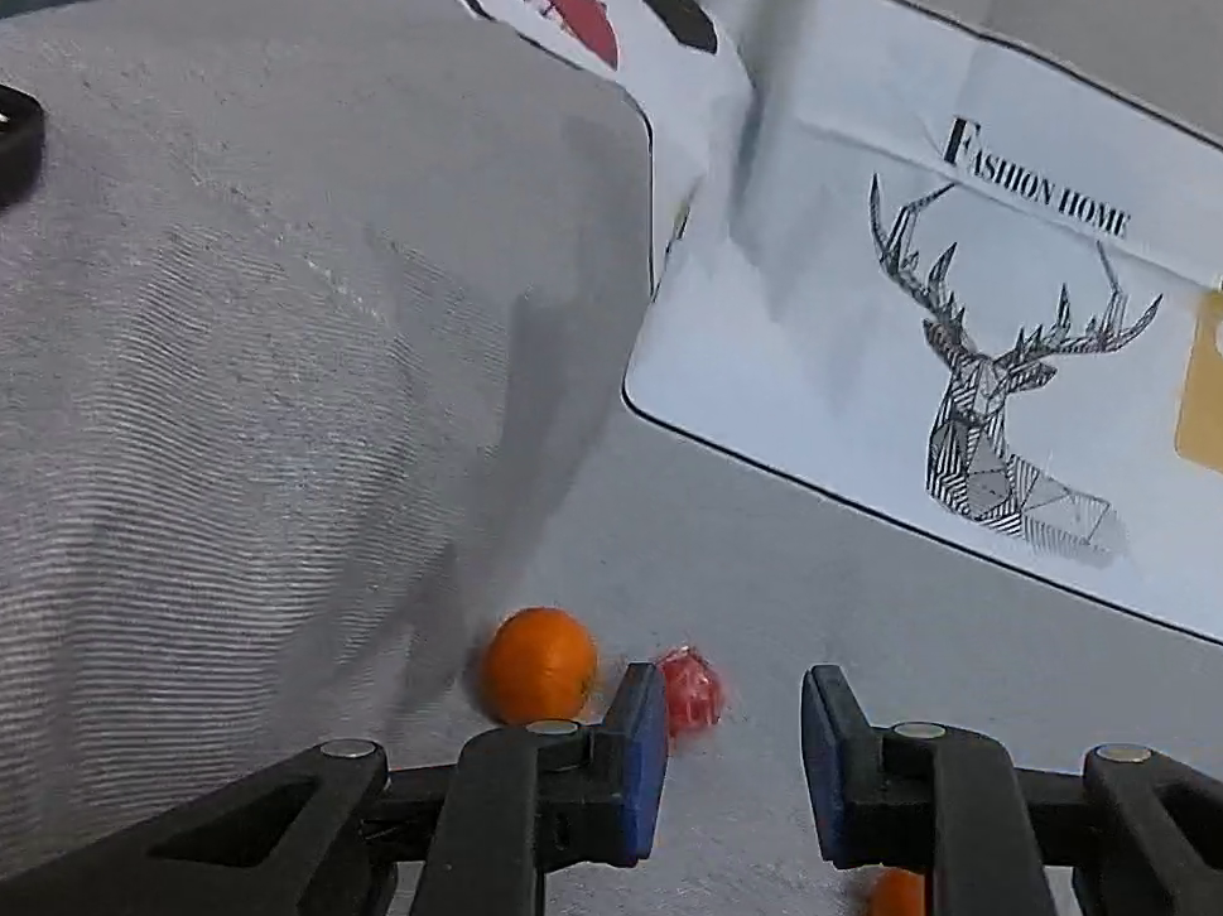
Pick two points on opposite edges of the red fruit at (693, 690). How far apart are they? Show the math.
Actual span ≈ 2.9 cm
Endpoints: (685, 644), (701, 735)
Span in pixels = sqrt((701 - 685)^2 + (735 - 644)^2) = 92 px
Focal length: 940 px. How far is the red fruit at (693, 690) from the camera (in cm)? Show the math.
Depth = focal length * actual span / span in pixels = 940 * 2.9 / 92 = 29.6 cm
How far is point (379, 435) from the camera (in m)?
0.167
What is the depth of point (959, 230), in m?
0.523
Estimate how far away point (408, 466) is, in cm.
17.9
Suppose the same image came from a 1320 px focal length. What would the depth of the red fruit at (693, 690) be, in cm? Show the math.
Depth = focal length * actual span / span in pixels = 1320 * 2.9 / 92 = 41.6 cm
